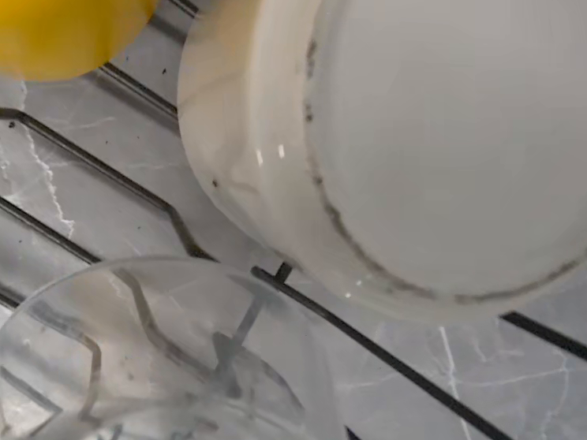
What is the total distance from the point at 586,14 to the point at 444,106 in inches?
0.98

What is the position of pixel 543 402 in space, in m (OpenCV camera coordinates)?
(0.102, 0.075, 0.254)

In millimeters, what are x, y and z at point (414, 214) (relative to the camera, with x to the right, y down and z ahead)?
(19, 0, 99)

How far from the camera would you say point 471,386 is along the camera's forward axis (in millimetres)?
242

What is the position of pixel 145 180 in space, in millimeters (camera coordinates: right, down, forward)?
(-52, -13, 187)

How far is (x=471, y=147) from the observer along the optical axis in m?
0.10

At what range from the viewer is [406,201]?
0.10 metres

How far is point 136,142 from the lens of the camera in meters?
0.18

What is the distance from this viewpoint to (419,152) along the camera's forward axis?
9.7cm

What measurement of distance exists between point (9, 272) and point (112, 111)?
0.07 m

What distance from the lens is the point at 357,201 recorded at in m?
0.09

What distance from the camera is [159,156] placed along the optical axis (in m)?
0.19

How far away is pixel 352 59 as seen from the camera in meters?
0.09

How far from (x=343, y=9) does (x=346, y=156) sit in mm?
20

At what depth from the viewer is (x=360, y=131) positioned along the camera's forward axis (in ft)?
0.30
